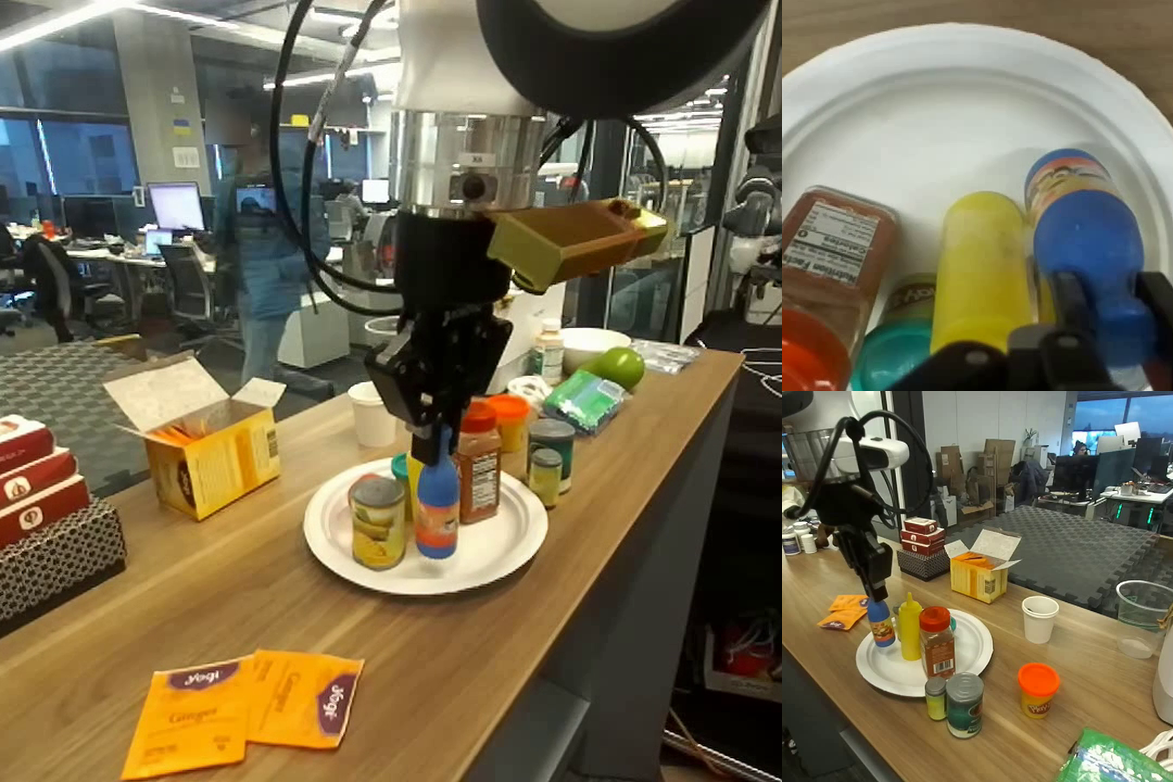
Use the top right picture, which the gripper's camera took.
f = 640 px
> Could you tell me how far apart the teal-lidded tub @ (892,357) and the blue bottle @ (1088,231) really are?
108 mm
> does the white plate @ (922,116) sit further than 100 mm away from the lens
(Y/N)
Y
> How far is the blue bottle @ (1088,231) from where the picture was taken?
175 mm
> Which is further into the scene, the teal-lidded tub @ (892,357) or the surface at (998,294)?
the teal-lidded tub @ (892,357)
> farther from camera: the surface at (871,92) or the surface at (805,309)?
the surface at (871,92)
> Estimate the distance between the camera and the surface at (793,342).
180 mm
